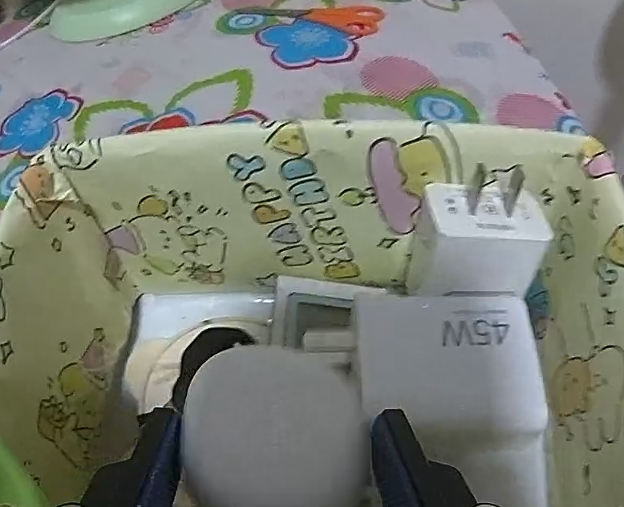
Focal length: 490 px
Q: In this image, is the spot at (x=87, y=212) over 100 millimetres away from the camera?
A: Yes
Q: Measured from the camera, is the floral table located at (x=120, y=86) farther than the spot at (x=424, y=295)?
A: Yes
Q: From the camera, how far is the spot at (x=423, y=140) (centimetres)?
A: Looks like 14.6 centimetres.
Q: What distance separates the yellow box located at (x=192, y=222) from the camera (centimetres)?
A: Estimated at 17.1 centimetres.
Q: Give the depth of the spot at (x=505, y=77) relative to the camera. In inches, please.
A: Approximately 12.8 inches.
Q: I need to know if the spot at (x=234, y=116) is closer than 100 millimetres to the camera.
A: No
